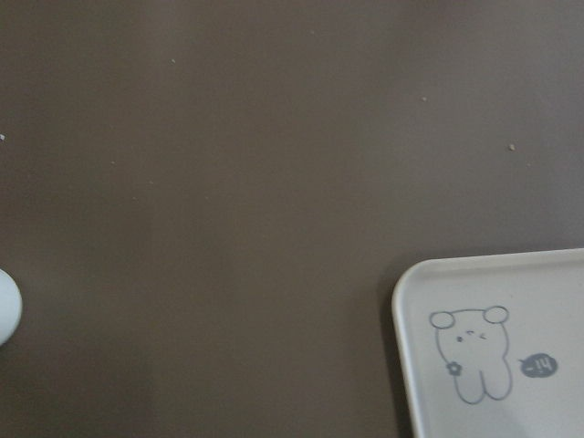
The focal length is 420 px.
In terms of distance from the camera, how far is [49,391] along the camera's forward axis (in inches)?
10.79

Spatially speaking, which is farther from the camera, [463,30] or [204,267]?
[463,30]

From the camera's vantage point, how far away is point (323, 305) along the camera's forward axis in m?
0.302

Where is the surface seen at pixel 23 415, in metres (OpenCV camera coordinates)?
(-0.172, 0.124, 0.269)

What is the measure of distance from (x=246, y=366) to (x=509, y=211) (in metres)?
0.231

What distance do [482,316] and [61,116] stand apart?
1.134 ft

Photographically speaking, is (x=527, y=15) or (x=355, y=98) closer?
(x=355, y=98)

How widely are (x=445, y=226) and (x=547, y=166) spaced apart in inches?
4.13

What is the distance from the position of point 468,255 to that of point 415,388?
105 millimetres

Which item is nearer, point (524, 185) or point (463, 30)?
point (524, 185)

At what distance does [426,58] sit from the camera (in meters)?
0.360

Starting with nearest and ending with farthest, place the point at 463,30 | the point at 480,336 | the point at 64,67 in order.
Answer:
the point at 480,336 → the point at 64,67 → the point at 463,30

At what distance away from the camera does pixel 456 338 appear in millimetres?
303

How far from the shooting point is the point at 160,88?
332 mm

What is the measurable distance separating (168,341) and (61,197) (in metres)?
0.129

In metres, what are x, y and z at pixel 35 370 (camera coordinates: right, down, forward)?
(-0.168, 0.097, 0.276)

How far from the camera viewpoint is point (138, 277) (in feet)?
0.970

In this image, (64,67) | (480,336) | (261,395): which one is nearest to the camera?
(261,395)

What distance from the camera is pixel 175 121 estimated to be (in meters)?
0.326

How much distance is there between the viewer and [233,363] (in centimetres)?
28.7

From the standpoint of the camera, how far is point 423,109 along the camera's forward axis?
0.348 m

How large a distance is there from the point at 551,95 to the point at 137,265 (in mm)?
364

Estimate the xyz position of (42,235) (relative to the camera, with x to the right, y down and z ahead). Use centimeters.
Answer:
(-17.5, 1.0, 29.7)
